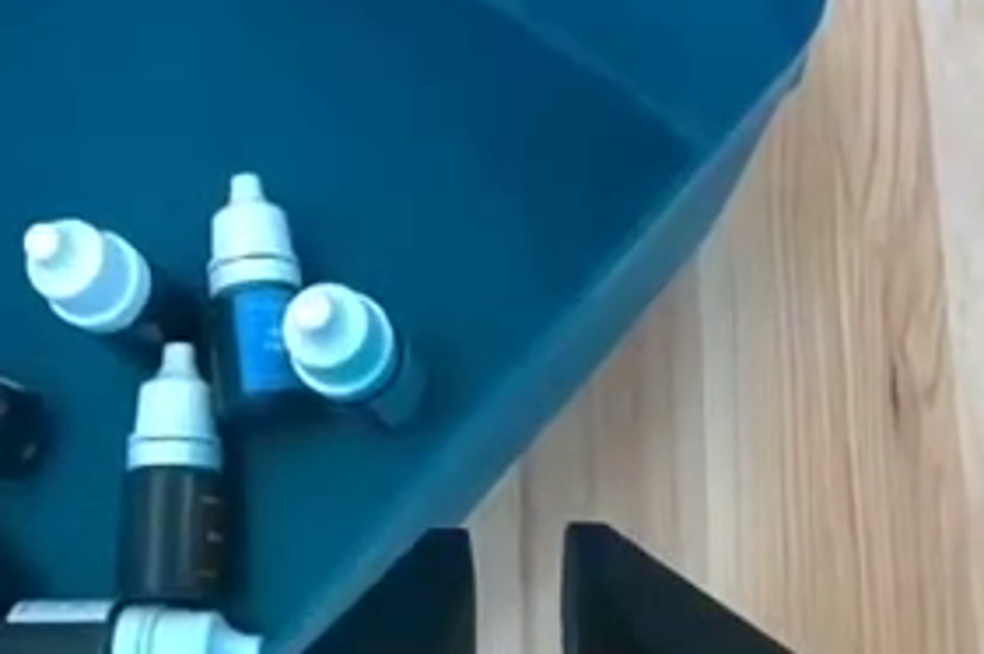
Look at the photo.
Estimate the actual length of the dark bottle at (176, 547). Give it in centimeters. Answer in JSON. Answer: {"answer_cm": 4.9}
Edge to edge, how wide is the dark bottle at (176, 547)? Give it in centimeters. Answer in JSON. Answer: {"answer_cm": 1.7}
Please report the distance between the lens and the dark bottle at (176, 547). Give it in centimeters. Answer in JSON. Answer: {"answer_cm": 20.4}
